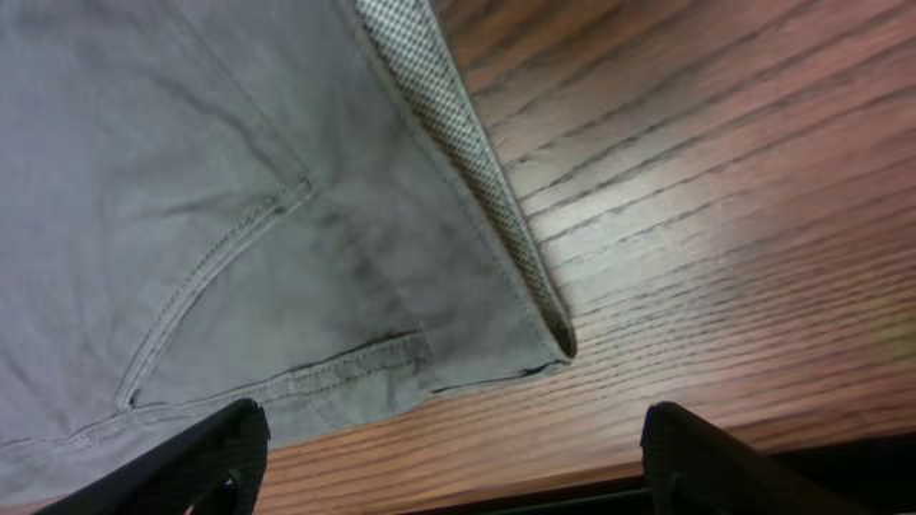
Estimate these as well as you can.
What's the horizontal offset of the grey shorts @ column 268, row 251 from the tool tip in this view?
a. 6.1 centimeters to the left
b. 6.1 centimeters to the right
a

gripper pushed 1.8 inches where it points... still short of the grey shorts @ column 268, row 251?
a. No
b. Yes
b

